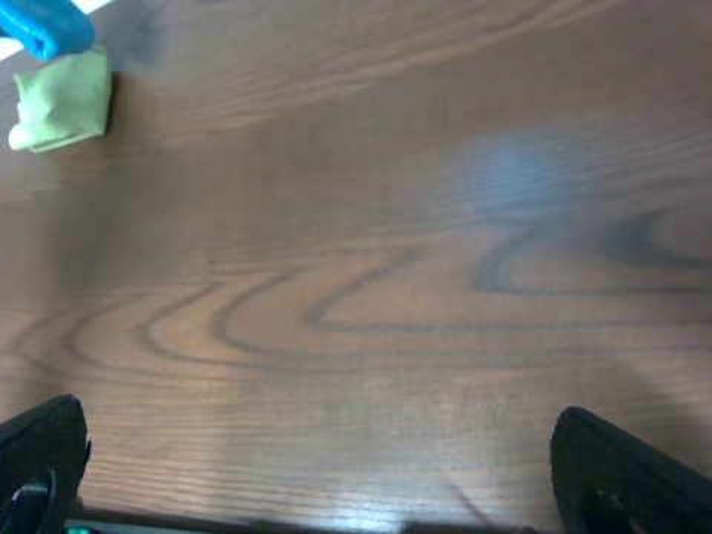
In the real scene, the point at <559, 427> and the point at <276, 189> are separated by 0.40m, point to point.
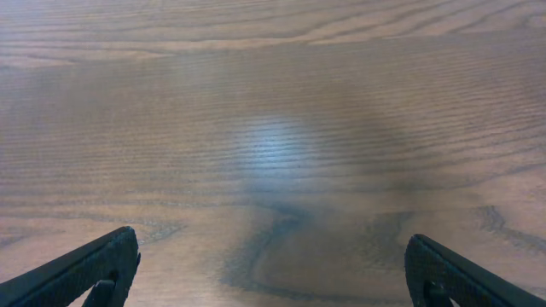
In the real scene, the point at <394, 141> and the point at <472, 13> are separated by 0.20m, point to point.
